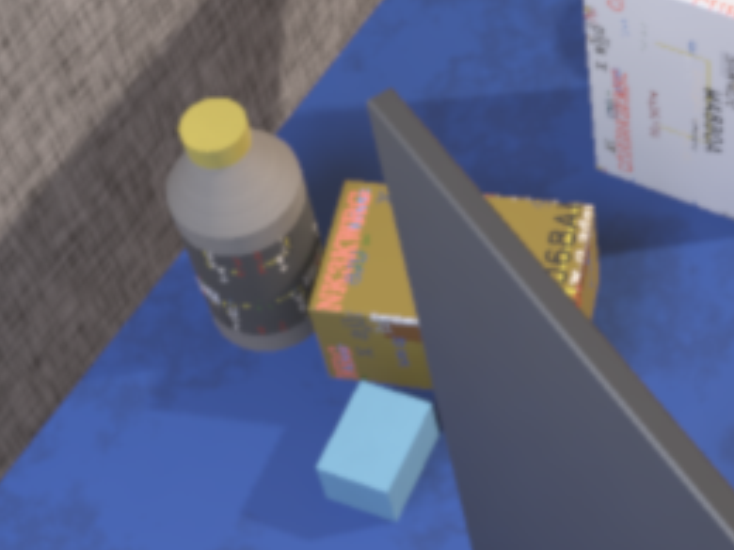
Between the bottle located at <247, 227> and pixel <286, 71>, the object deeper in the scene is pixel <286, 71>.
From the block located at <376, 449> to the bottle located at <247, 227> it is 118 mm.
Measured from the camera, the closer of the box located at <707, 46> and pixel <131, 272> is the box located at <707, 46>.
The distance of the box located at <707, 46> from pixel <153, 246> is about 686 mm.
The distance of pixel <393, 449> from pixel <215, 119> is about 170 mm.
Checking the block located at <376, 449> against pixel <506, 379>, the farther from the camera turns out to be the block located at <376, 449>.
Comparing how far pixel <393, 449> and pixel <153, 246> are from the camera, the farther is pixel <153, 246>.
Measured in 3D, the distance from pixel <286, 71> to pixel <506, 379> is 1015 mm.
